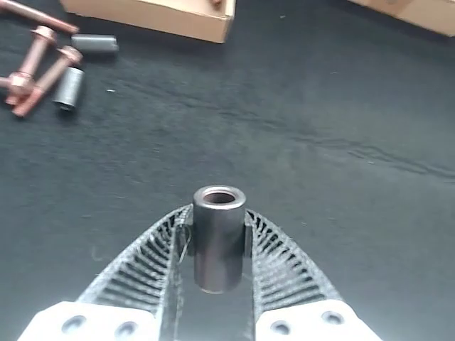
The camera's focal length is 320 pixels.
gripper aperture needed for the held sleeve? Answer in centimeters. Number only. 2.1
how long is the held sleeve
Answer in centimeters. Number only. 4.3
